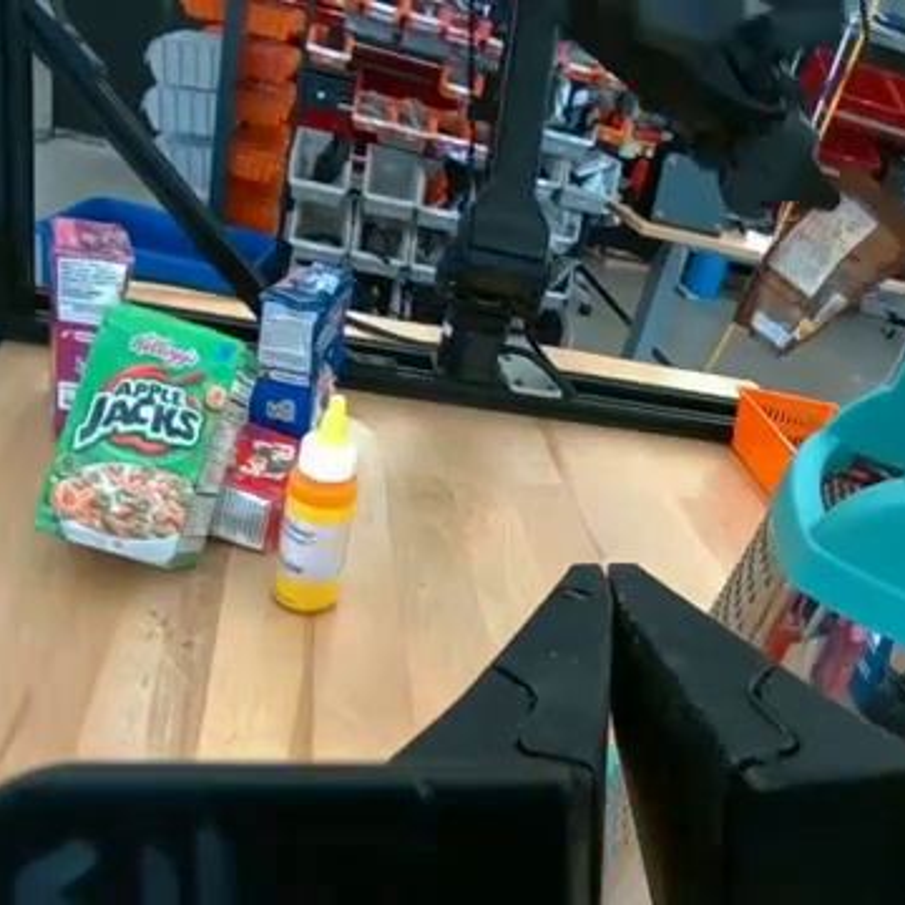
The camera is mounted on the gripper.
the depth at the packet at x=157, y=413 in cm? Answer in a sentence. It's roughly 40.4 centimeters from the lens.
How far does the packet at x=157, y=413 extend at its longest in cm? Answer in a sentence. My estimate is 11.9 centimeters.
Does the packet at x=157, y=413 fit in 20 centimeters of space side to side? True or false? true
